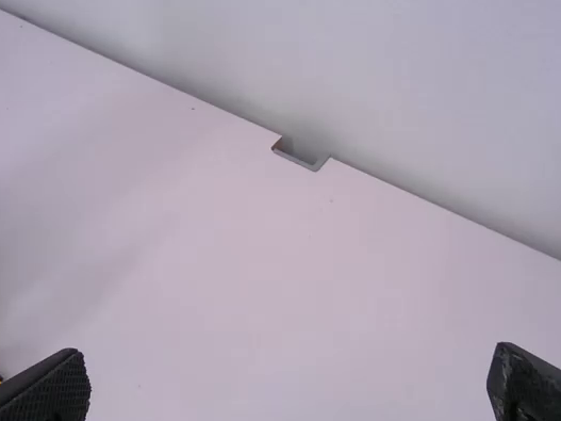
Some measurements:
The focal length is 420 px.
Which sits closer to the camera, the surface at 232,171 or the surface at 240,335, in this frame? The surface at 240,335
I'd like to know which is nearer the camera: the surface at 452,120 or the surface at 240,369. The surface at 240,369
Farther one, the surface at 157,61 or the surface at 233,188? The surface at 157,61
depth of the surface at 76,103 0.544 meters
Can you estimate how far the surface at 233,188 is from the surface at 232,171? 0.027 meters
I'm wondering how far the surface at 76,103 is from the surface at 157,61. 0.128 meters
